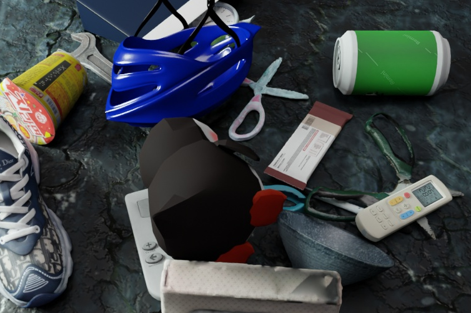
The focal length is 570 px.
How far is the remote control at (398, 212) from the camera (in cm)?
67.3
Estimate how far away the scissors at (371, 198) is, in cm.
72.4
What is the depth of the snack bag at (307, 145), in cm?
75.9
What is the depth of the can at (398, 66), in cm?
78.8
